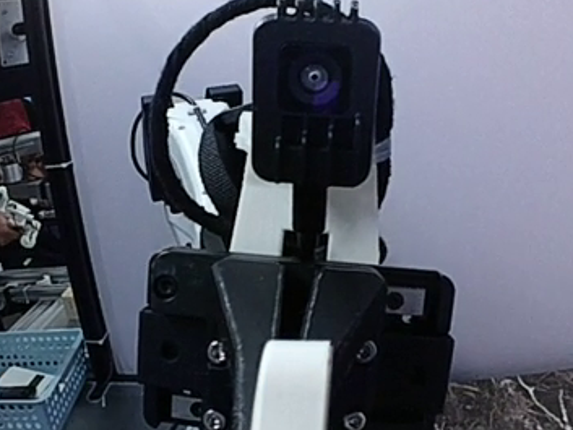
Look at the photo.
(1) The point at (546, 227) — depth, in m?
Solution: approximately 0.757 metres
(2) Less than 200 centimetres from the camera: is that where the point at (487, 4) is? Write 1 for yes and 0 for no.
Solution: 1
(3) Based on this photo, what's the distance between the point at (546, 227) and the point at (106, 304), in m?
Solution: approximately 0.670 metres
